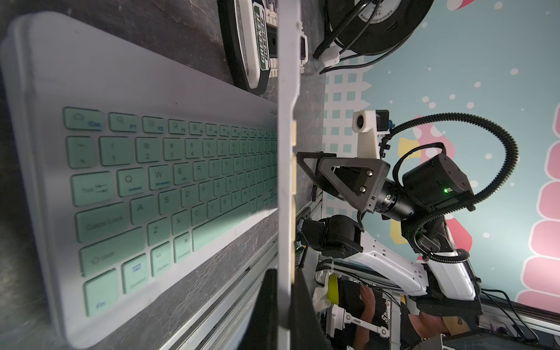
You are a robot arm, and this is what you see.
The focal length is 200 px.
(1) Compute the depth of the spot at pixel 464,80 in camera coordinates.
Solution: Close to 61.2 centimeters.
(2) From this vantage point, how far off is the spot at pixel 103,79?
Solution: Roughly 9.1 centimeters from the viewpoint.
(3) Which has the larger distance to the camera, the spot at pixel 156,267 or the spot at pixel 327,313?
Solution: The spot at pixel 327,313 is more distant.
